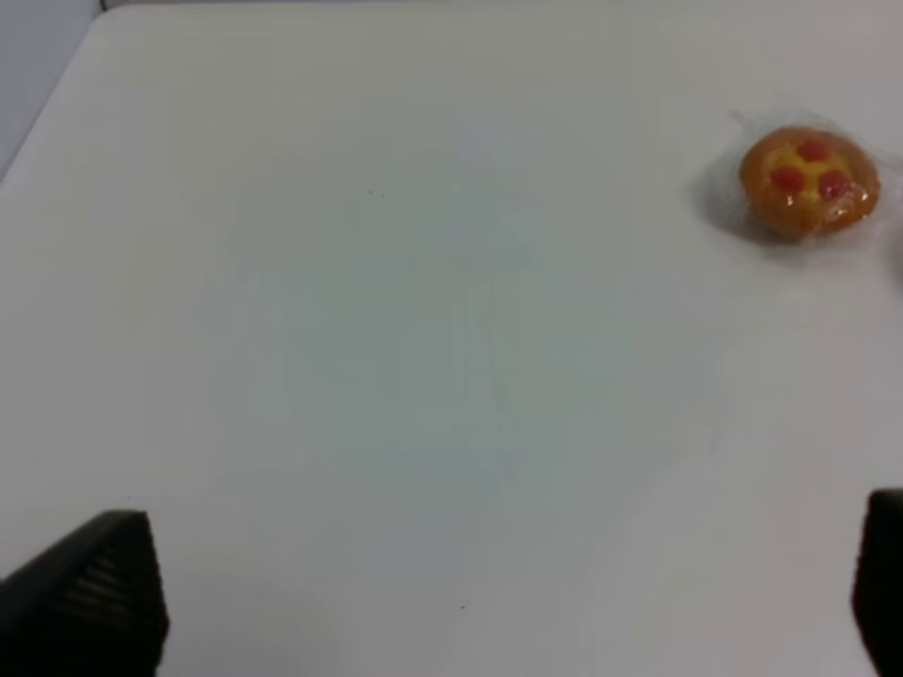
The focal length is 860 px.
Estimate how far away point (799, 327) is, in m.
0.414
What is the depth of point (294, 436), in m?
0.387
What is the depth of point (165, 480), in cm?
37.6
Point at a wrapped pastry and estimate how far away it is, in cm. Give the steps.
Pixel: (811, 184)
Edge pixels: (748, 203), (869, 158)
Span in pixels = sqrt((869 - 748)**2 + (203 - 158)**2) = 129 px
Real span ~ 6.8 cm
Distance from the camera = focal length * real span / span in pixels = 860 * 6.8 / 129 = 45.3 cm
